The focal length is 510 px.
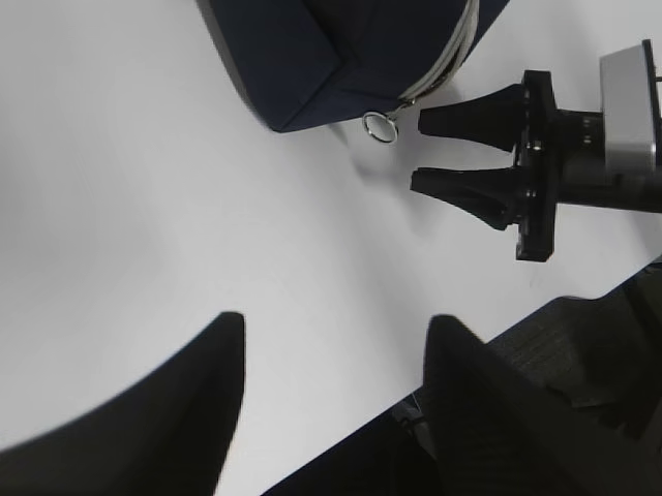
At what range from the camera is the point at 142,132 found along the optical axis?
35.9 centimetres

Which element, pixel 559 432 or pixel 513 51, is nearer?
pixel 559 432

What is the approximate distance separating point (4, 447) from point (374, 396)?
0.243 metres

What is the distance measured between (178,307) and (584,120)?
0.921 feet

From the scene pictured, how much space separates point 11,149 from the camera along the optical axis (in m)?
0.328

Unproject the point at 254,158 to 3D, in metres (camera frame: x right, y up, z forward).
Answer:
(-0.058, 0.055, 0.386)

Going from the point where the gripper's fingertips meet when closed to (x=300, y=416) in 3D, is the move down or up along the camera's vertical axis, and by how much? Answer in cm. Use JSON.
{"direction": "down", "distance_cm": 10.2}

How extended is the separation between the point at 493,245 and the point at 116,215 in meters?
0.311

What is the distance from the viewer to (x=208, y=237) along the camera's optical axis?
1.193ft

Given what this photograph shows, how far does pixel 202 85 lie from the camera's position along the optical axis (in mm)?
380

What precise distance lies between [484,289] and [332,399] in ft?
0.542

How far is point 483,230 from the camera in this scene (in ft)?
1.486

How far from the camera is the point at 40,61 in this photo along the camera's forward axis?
1.127ft

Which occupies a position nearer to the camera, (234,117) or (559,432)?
(559,432)

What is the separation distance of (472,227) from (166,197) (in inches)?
10.13

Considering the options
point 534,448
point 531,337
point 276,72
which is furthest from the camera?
point 531,337

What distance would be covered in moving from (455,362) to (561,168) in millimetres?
230

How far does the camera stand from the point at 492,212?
31.2 centimetres

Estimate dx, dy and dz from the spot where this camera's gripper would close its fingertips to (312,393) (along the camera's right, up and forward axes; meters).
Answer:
(-0.015, -0.087, 0.253)

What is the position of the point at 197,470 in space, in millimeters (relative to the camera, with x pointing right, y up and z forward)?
(-22, -39, 83)

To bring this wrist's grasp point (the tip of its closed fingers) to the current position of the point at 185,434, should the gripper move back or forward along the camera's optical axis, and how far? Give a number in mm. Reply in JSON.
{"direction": "back", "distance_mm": 46}

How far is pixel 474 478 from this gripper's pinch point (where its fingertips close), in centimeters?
4.1

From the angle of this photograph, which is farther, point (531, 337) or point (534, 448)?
point (531, 337)

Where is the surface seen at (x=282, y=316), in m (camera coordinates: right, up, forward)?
(-0.035, -0.063, 0.374)

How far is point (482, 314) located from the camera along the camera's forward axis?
0.439m

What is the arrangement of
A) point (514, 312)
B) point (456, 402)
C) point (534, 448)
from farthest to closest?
1. point (514, 312)
2. point (456, 402)
3. point (534, 448)

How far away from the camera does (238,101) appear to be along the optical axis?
15.30 inches
